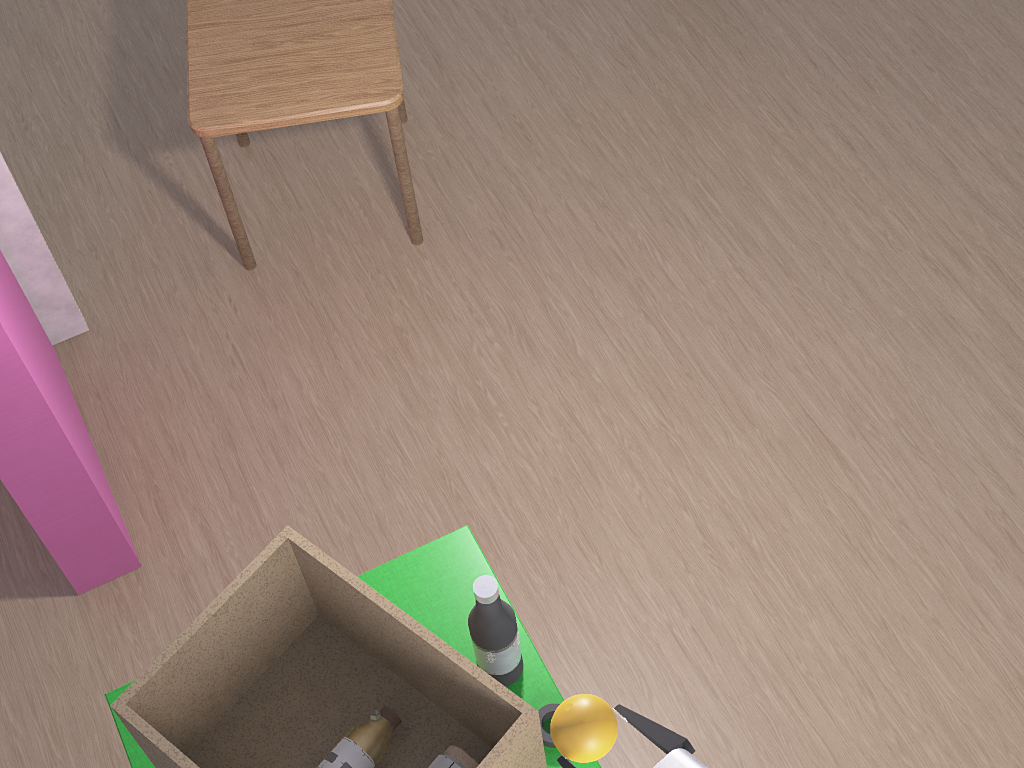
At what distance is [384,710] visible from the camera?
6.473 feet

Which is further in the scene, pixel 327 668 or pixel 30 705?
pixel 30 705

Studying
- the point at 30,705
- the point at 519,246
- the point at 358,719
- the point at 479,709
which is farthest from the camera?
the point at 519,246

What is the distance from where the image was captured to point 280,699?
2035 mm

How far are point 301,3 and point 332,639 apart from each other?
169.4cm

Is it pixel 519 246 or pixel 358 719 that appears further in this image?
pixel 519 246

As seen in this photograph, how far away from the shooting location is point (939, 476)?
307.5cm

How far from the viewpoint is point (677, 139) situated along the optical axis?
11.901 ft

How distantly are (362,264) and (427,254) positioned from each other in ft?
0.483

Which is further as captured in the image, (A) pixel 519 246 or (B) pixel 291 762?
(A) pixel 519 246

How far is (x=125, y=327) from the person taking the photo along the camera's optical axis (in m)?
3.435

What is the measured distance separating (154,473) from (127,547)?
236mm

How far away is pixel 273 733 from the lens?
6.592 feet

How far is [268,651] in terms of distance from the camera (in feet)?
6.682

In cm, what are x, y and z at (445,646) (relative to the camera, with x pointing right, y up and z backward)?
(-7.8, -30.8, -182.4)

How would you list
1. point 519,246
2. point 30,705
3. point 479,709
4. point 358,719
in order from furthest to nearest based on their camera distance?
point 519,246 > point 30,705 > point 358,719 > point 479,709

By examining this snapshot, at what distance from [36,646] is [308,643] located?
1148 millimetres

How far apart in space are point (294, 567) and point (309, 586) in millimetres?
58

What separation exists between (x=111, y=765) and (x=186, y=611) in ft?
1.065

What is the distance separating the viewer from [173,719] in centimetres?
192.5

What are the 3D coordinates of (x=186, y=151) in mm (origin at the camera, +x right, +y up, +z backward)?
(-778, 556, -3721)

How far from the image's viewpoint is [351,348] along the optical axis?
3.357m

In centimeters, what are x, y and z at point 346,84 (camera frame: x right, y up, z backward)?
(-33.6, 60.8, -316.0)
